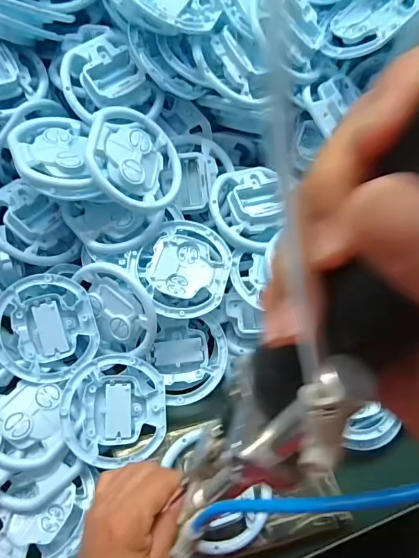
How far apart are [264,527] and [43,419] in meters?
0.227

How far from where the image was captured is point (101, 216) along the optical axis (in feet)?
1.373

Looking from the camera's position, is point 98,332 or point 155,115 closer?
point 98,332

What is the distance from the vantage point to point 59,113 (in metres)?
0.455

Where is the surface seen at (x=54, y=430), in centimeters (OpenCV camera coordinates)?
(-14.9, 14.6, 36.9)

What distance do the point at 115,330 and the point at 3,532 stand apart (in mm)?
205

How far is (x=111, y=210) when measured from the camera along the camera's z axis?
0.415 m

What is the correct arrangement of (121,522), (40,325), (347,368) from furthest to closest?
(40,325), (121,522), (347,368)

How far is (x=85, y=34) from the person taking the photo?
0.452 metres

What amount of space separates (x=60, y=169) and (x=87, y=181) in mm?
27

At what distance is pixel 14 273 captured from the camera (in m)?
0.415

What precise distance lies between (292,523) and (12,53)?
53.5cm

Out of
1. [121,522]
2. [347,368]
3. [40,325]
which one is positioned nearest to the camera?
[347,368]

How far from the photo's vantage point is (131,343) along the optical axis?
403mm

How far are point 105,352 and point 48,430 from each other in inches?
3.65

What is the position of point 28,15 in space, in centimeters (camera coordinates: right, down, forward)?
(-18.1, -26.1, 41.5)

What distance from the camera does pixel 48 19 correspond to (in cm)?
43.0

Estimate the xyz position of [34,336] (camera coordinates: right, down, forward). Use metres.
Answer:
(-0.178, 0.060, 0.397)

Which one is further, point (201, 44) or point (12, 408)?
point (201, 44)

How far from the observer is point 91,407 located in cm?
38.0

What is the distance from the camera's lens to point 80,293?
0.396 m

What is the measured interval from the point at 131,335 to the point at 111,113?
21.5cm
